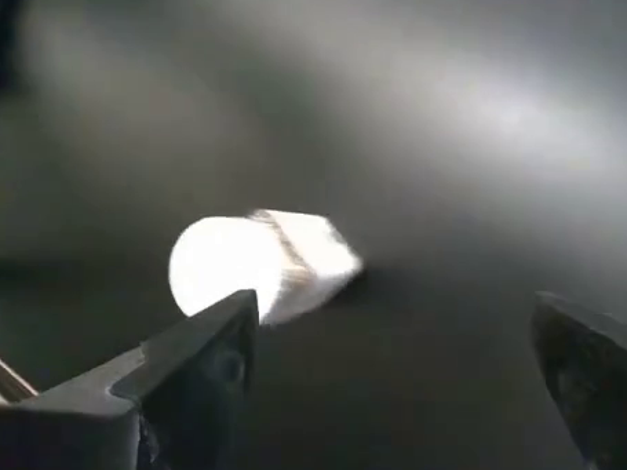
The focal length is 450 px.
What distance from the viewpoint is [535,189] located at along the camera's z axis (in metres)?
0.239

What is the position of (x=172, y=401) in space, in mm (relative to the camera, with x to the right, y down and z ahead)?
(-22, 26, 73)

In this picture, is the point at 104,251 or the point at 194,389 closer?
the point at 194,389

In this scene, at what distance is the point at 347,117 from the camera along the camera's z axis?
0.283 metres

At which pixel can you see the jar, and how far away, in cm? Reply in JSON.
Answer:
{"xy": [257, 263], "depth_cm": 18.4}

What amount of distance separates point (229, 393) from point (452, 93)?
222 mm

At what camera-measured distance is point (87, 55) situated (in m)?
0.374

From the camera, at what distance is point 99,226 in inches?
14.41

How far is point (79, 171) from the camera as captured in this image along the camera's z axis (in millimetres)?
376

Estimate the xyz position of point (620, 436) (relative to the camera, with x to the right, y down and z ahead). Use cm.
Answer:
(5.3, 3.5, 7.3)

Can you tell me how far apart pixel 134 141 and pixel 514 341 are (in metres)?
0.302

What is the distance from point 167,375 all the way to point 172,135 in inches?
11.64

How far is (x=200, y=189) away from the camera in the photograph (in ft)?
1.074

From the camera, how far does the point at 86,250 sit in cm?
37.2

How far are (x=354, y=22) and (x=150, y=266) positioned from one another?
225mm

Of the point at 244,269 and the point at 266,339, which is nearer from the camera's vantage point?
the point at 244,269

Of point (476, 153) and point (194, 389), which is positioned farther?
point (476, 153)

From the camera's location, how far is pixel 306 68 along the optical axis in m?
0.295
